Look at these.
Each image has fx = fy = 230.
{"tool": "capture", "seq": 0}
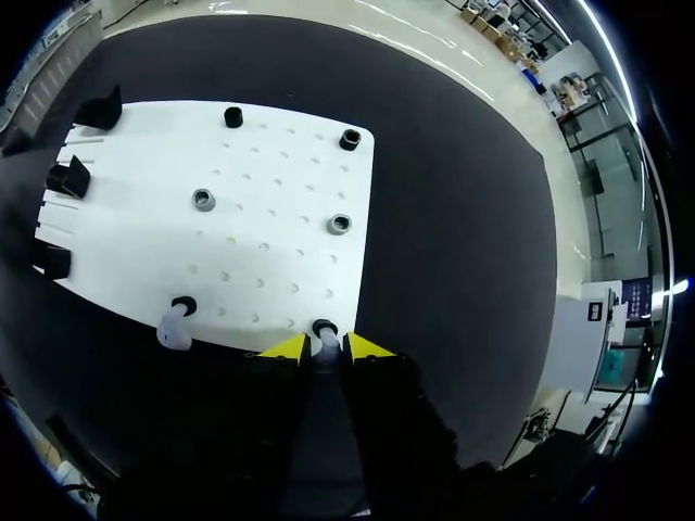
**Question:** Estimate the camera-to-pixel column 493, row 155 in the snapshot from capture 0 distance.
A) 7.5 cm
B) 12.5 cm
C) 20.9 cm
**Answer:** C)

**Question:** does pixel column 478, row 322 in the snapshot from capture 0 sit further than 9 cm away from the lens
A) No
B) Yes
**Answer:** B)

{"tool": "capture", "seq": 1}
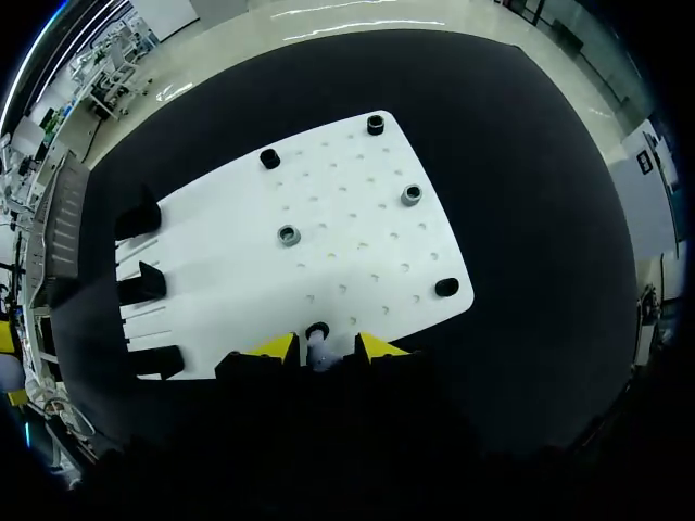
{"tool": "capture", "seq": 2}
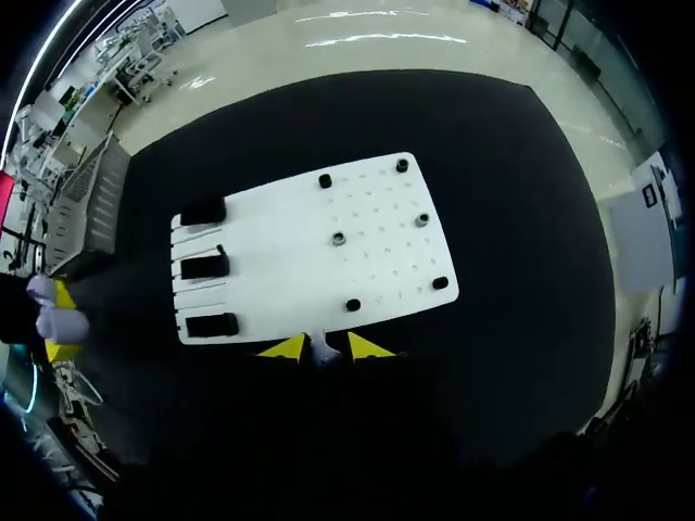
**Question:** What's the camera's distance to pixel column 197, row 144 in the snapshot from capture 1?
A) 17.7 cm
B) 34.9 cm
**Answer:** A)

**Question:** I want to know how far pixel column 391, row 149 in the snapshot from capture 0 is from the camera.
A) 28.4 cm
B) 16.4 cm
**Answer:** B)

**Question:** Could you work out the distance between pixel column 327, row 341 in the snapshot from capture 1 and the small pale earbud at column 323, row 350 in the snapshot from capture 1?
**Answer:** 0.8 cm.

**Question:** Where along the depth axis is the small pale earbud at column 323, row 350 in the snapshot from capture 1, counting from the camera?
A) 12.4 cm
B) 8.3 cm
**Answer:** A)

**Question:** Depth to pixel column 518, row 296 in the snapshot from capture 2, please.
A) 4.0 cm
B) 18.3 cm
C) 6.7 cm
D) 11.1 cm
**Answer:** B)

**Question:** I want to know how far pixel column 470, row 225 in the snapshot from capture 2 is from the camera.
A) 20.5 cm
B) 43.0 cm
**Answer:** A)

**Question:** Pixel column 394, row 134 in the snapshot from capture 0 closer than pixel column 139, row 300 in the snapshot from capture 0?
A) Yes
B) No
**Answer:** B)

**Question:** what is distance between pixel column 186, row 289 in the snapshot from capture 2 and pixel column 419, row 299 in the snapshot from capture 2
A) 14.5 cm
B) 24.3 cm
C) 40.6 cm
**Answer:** B)

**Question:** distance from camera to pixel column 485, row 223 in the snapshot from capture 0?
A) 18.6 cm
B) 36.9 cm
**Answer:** A)

